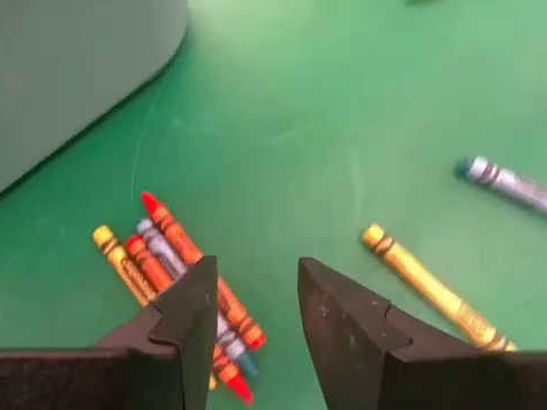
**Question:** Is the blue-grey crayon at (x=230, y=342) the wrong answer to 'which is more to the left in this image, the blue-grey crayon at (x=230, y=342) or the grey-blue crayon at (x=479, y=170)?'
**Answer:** No.

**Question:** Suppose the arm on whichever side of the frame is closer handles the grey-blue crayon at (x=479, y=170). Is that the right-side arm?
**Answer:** Yes.

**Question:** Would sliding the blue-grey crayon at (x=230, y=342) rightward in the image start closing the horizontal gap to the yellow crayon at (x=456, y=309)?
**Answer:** Yes.

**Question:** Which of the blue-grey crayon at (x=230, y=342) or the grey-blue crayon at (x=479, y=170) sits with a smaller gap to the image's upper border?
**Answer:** The grey-blue crayon.

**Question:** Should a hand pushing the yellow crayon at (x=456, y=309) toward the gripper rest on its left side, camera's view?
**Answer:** No.

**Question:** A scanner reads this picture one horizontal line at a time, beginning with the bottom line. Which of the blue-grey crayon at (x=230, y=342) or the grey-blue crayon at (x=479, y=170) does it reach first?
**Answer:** The blue-grey crayon.

